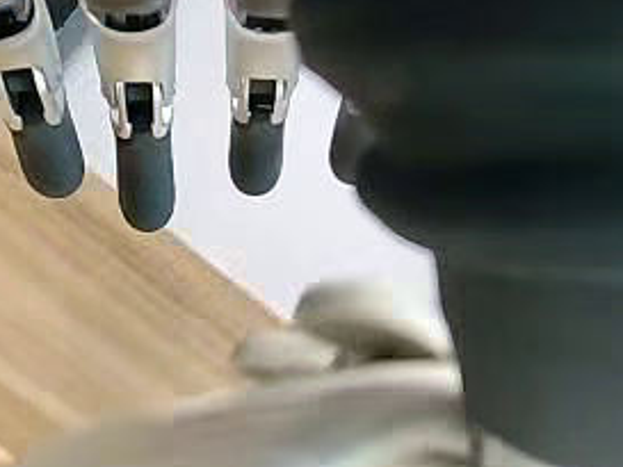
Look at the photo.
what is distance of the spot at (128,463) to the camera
3.1 inches or so.
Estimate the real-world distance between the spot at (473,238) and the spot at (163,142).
Somewhere around 3.7 inches.
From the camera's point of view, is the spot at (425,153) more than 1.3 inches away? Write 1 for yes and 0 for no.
1
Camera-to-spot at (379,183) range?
Depth: 2.3 inches.
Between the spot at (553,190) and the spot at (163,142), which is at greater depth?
That would be the spot at (163,142).
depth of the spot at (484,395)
Looks like 2.3 inches.
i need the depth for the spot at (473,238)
Depth: 2.1 inches.
